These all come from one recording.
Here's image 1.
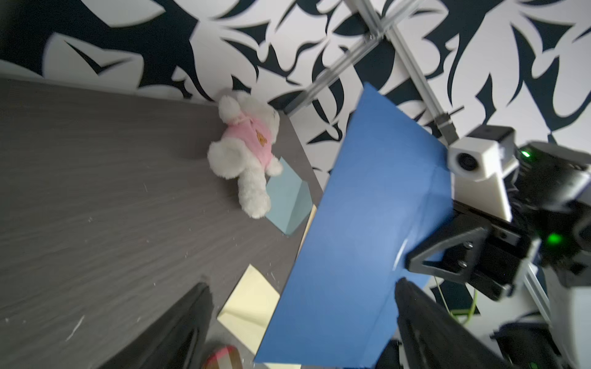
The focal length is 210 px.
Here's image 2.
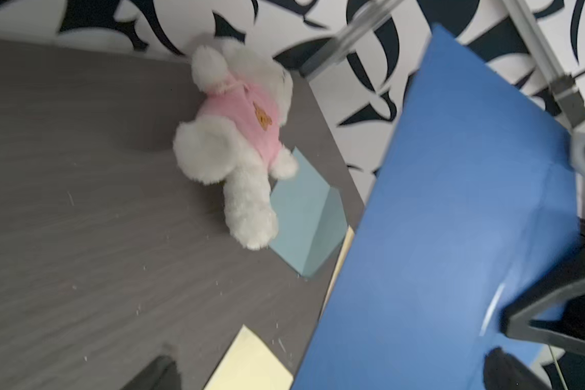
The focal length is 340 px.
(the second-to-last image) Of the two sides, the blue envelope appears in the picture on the right.
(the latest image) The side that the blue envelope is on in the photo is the right.
